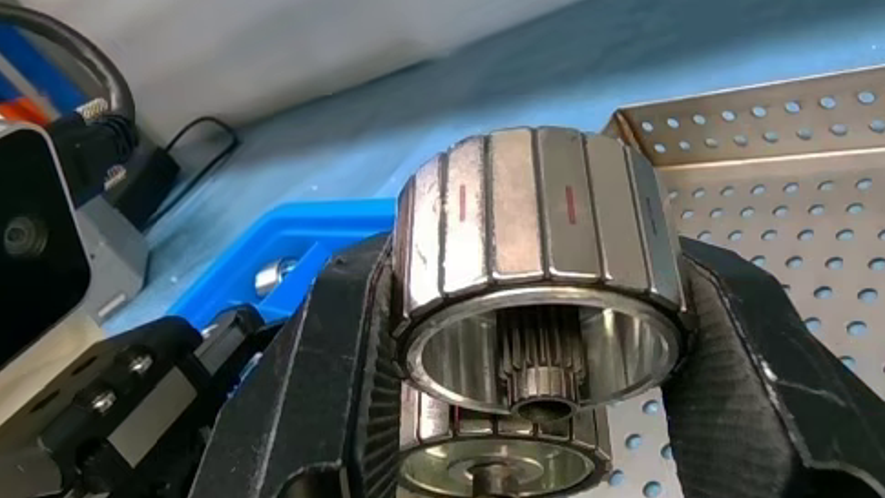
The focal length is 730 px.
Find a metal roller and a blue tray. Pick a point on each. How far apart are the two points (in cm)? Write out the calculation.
Metal roller: at (541, 274), depth ≈ 7.1 cm
Blue tray: at (305, 232), depth ≈ 46.6 cm
Difference across the image ≈ 10.2 cm
Depth difference = 46.6 − 7.1 = 39.5 cm
Straight-line distance = √(difference across the image² + depth difference²) = √(10.2² + 39.5²) = 40.8 cm
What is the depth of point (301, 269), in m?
0.453
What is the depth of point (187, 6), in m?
0.898
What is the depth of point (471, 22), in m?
0.703
